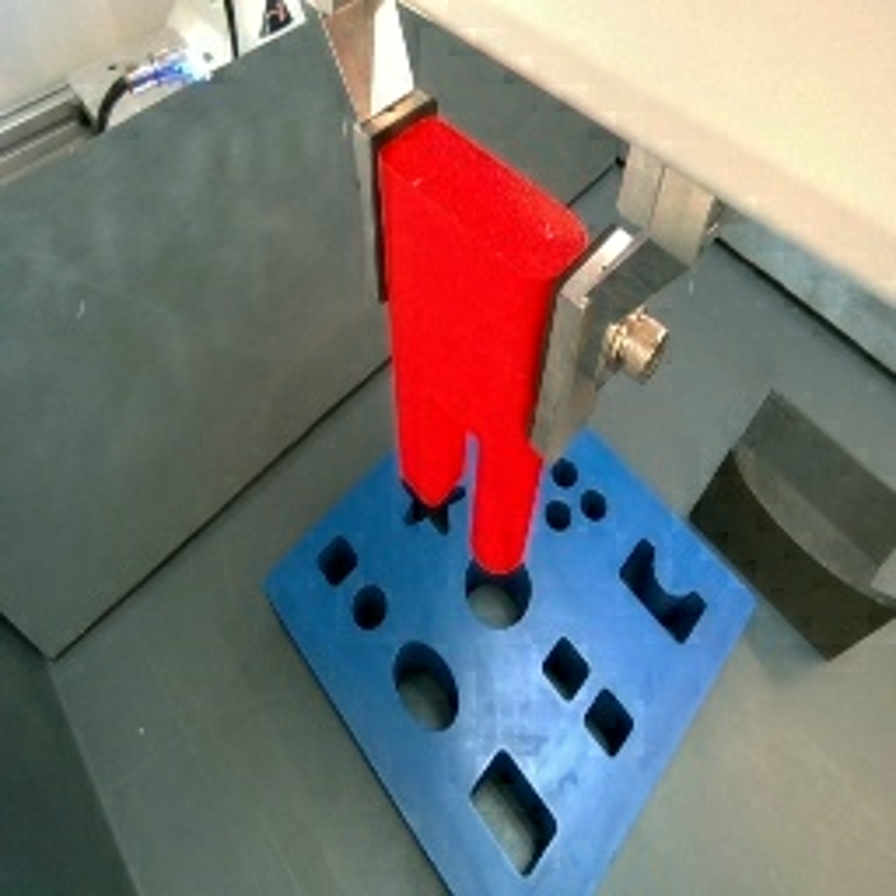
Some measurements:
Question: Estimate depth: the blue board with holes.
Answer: The blue board with holes sits about 31.8 centimetres away.

